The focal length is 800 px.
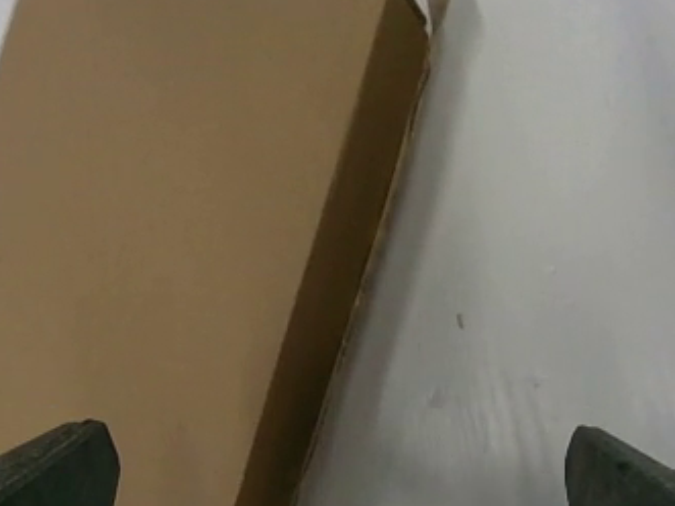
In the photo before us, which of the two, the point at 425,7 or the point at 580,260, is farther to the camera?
the point at 425,7

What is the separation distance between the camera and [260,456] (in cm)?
20.5

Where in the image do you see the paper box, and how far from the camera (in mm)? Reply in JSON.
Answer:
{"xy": [160, 262], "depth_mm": 223}

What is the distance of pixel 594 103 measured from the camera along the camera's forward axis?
0.216m

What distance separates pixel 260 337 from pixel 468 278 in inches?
2.36

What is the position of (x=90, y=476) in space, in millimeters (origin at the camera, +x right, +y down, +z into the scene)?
(-42, 38, 132)

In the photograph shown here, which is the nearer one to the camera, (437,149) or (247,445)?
(247,445)

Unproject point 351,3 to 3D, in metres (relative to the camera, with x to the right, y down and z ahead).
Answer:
(0.004, -0.065, 0.217)

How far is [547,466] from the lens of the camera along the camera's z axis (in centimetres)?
20.1

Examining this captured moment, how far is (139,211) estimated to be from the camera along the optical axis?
0.751 feet

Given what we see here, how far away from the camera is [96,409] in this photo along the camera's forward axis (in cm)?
22.0

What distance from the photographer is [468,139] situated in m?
0.228

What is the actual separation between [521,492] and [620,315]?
0.054m

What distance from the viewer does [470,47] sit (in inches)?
9.20

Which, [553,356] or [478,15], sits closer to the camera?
[553,356]

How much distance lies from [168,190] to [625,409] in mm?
138

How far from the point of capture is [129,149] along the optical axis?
23.5cm

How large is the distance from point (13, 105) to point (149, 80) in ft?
0.170
